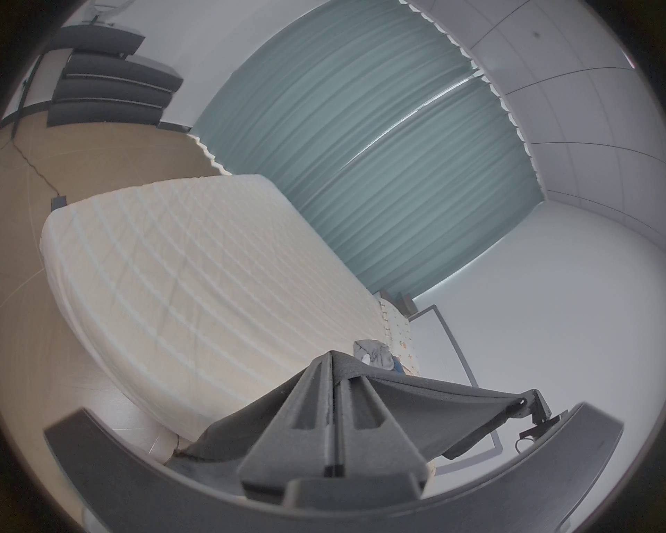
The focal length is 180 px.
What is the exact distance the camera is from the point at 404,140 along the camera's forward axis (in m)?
1.388

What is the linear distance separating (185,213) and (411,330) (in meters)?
1.969

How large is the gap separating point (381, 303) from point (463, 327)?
31.33 inches

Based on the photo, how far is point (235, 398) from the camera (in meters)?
0.334

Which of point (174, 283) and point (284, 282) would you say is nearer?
point (174, 283)

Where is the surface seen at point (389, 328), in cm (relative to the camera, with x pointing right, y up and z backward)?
(47.5, -51.6, -140.5)

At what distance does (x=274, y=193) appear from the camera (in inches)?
51.18

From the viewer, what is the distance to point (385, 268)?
194.9 centimetres

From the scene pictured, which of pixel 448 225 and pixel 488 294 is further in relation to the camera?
pixel 448 225

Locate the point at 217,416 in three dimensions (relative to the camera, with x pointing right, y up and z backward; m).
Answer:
(-0.250, -0.328, -0.277)

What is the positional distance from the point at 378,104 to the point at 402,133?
350 mm

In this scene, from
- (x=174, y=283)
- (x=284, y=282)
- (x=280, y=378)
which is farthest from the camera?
(x=284, y=282)

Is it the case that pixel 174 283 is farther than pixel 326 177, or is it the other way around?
pixel 326 177

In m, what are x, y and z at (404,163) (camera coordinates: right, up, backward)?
(0.681, 0.960, -1.478)

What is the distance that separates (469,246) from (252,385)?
228.2 cm

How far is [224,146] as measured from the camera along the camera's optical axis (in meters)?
1.526

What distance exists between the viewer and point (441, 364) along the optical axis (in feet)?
3.952

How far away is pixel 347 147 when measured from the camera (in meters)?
1.477

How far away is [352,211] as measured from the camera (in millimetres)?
1726

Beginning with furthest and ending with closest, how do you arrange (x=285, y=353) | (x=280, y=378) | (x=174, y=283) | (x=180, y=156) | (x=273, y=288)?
(x=180, y=156) > (x=273, y=288) > (x=285, y=353) > (x=280, y=378) > (x=174, y=283)

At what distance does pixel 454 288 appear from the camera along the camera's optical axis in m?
1.720

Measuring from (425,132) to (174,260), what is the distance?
6.635 feet

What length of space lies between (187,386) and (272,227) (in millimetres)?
839
